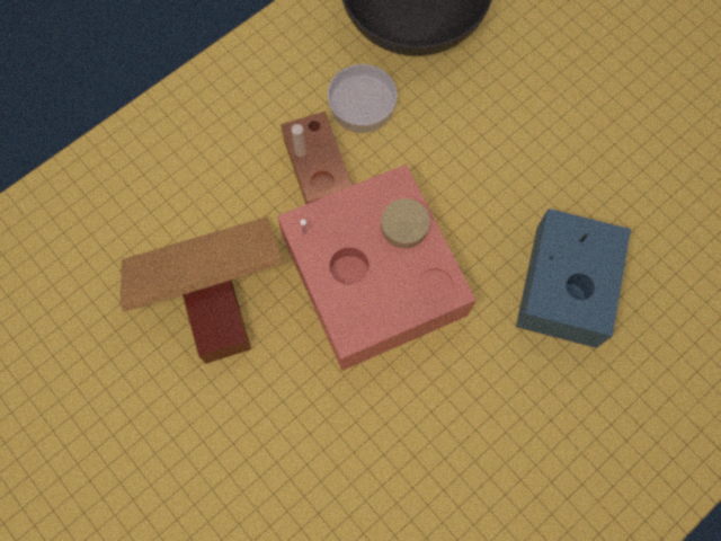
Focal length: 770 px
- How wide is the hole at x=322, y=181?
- 0.028m
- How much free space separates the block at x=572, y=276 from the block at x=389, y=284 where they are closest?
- 0.054m
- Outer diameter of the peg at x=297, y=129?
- 0.012m
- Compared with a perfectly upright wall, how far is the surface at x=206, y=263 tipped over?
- 51 deg
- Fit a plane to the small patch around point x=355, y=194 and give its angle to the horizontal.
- 0 deg
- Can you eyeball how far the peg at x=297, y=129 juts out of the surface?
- 0.053m
